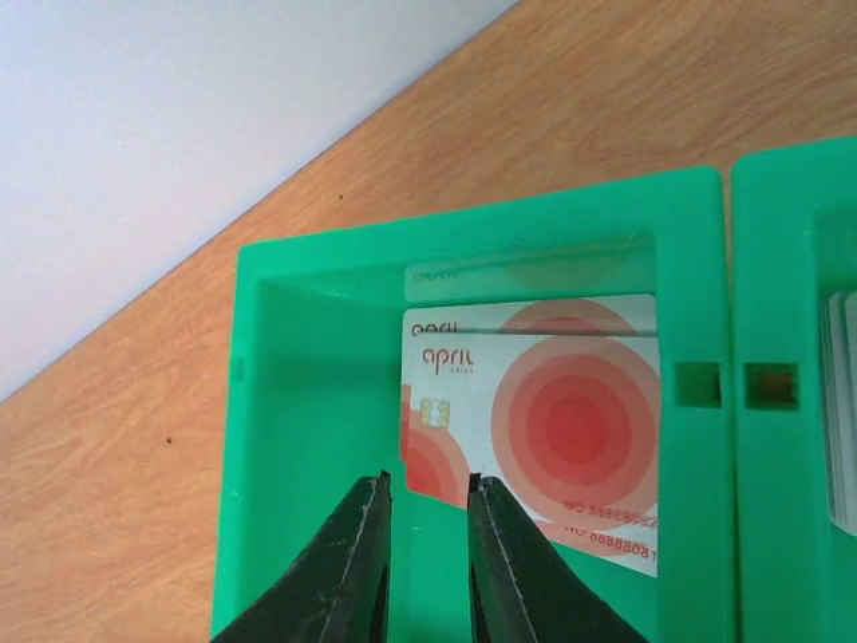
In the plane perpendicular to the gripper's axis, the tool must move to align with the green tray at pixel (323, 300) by 3 cm left and 1 cm up.
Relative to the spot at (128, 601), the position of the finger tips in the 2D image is higher.
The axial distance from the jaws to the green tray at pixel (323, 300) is 8 cm.
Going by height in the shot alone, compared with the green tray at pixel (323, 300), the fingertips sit lower.
